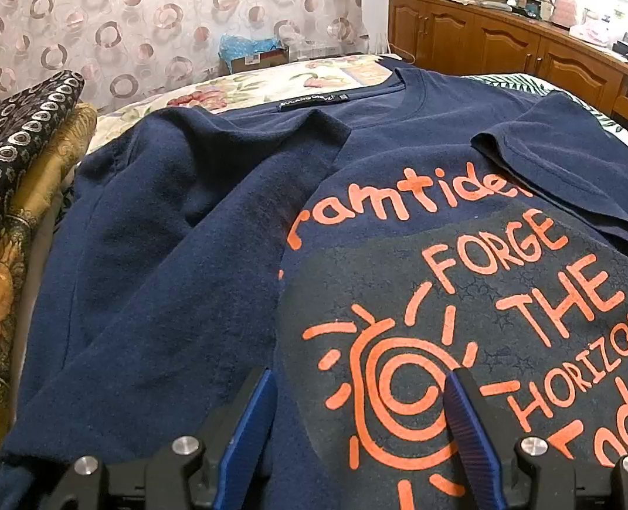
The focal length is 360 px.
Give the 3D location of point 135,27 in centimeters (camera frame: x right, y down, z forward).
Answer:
(-95.1, -116.8, 141.8)

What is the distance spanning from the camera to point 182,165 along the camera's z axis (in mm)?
172

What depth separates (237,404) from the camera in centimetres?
9.1

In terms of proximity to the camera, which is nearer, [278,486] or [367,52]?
[278,486]

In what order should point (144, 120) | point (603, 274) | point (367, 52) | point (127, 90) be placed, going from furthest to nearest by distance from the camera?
point (367, 52) > point (127, 90) > point (144, 120) > point (603, 274)

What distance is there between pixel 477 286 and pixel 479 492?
0.312ft

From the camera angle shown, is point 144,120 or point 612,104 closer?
point 144,120

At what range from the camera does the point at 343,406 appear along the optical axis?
10.6cm

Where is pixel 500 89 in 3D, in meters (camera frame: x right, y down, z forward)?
(0.176, -0.167, 0.294)

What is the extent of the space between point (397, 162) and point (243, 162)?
87 mm

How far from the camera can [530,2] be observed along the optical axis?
118.1cm

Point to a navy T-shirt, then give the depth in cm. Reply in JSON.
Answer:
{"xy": [177, 267], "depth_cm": 12.8}

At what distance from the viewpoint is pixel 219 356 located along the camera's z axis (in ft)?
0.380

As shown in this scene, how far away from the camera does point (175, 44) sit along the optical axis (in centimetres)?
157.3

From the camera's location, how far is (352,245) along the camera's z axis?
158 mm

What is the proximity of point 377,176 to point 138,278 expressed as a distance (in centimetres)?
13.2

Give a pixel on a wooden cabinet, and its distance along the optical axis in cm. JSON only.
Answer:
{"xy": [529, 50], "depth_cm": 108.4}

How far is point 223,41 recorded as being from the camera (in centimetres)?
166.3

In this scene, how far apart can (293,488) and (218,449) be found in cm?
3.2
